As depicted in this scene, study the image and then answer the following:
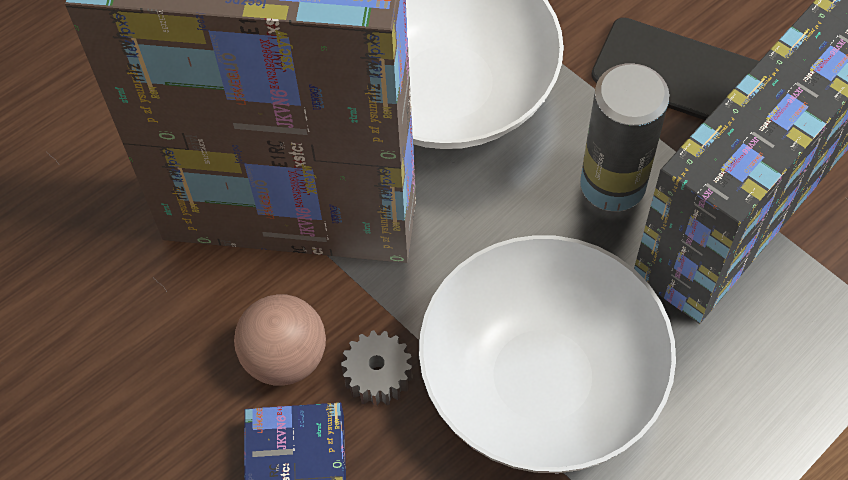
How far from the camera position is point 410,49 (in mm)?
1122

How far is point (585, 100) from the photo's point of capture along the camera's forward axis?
1.10 m

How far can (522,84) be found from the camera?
3.586 ft

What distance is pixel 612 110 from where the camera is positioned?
936mm

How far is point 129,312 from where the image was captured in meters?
1.02

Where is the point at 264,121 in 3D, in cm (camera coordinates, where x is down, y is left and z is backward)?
(-7.8, 10.5, -87.2)

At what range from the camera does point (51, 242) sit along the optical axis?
104.8 cm

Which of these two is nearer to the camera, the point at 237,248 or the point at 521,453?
the point at 521,453

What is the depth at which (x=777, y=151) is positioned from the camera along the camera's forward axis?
0.89 m

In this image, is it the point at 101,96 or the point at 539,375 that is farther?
the point at 101,96

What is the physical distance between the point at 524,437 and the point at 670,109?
0.32 metres

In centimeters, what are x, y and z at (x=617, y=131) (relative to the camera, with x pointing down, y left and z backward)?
(-7.8, -13.9, -94.6)

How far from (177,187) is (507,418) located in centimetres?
29.5

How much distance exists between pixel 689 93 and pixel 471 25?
0.19m

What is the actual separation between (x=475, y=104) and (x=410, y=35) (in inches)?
3.44

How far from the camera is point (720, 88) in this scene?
3.590ft

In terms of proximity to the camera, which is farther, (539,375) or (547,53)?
(547,53)
